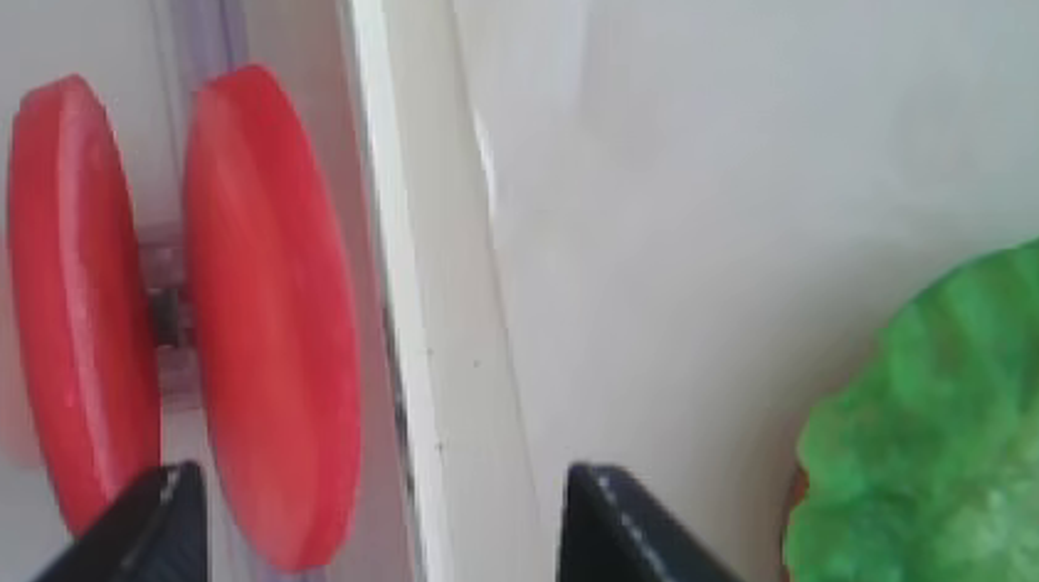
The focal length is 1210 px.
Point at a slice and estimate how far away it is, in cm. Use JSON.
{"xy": [262, 240], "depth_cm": 17.3}
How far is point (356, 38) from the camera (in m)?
0.246
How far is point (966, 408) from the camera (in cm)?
23.7
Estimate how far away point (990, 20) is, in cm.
25.6
